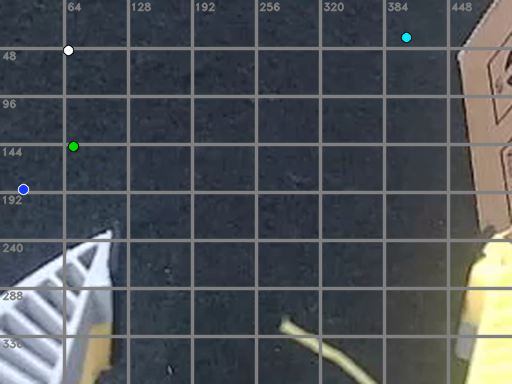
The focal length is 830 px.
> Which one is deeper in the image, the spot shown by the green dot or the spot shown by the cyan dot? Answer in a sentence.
Out of the spot shown by the cyan dot and the spot shown by the green dot, the one further from the camera is the spot shown by the cyan dot.
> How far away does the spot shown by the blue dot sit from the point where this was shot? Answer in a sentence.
The range from the camera to the spot shown by the blue dot is 8.2 inches.
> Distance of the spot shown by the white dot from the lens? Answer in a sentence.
The depth of the spot shown by the white dot is 9.2 inches.
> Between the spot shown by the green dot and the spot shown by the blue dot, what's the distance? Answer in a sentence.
The Euclidean distance from the spot shown by the green dot to the spot shown by the blue dot measures 0.7 inches.
